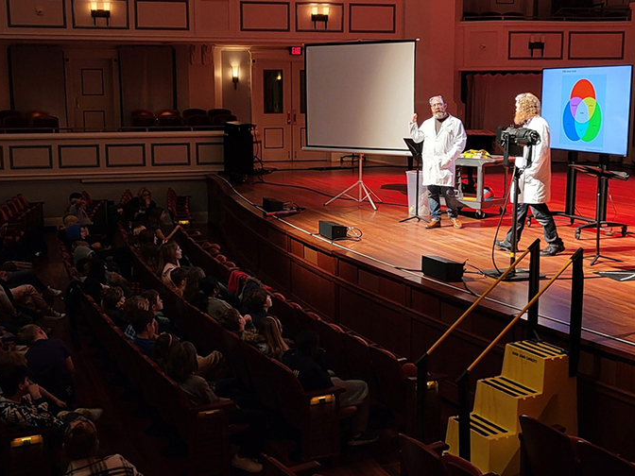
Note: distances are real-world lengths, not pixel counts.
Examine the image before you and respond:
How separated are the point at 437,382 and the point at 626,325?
1077 mm

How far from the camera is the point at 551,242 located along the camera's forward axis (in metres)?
6.21

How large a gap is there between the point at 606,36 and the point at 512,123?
211cm

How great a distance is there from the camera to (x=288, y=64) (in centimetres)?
1432

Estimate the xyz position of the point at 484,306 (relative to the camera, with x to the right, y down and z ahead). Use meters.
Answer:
(0.98, 0.40, 4.67)

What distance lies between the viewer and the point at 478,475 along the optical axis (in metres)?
2.82

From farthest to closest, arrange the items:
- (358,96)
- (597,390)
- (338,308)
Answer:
1. (358,96)
2. (338,308)
3. (597,390)

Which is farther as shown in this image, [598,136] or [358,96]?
[358,96]

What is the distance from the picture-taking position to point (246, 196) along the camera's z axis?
992 centimetres

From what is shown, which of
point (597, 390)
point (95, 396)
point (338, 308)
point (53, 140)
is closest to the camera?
point (597, 390)

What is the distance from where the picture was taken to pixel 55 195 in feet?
38.7

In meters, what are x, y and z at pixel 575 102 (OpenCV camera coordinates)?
(2.38, -1.25, 7.31)

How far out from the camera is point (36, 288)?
725cm

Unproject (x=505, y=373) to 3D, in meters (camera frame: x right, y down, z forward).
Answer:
(0.99, 0.72, 4.21)

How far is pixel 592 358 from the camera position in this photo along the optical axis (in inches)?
159

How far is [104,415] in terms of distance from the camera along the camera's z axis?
4937mm

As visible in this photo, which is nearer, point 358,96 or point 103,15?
point 358,96

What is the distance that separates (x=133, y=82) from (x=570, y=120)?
8.59m

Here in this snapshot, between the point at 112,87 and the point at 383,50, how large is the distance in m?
7.07

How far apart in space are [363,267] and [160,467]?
2375 mm

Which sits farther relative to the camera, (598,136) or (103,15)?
(103,15)

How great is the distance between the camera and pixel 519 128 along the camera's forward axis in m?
5.27

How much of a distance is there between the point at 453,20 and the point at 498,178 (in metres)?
2.99
